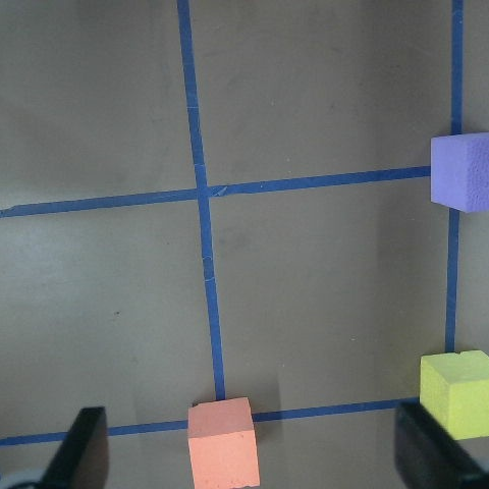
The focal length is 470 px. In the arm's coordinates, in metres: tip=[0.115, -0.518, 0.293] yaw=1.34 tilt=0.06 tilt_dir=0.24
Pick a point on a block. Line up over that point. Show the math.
Block: pixel (468, 389)
Spot straight below the gripper: (218, 255)
Error right in the picture ≈ 0.219 m
Error up in the picture ≈ -0.119 m
Picture right, in the arm's axes = (cos(yaw), sin(yaw)) = (cos(1.34), sin(1.34)) = (0.229, 0.973)
Picture up, in the arm's axes = (-sin(yaw), cos(yaw)) = (-0.973, 0.229)
Move = error right × picture right + error up × picture up = 0.219 × (0.229, 0.973) + (-0.119) × (-0.973, 0.229) = (0.166, 0.186) m
Goal = tip + move = (0.115, -0.518) + (0.166, 0.186) = (0.281, -0.332) m
Length of the move = √(0.166² + 0.186²) = 0.249 m
Already lined up (within 0.02 m)? 0.249 ≥ 0.02, so no
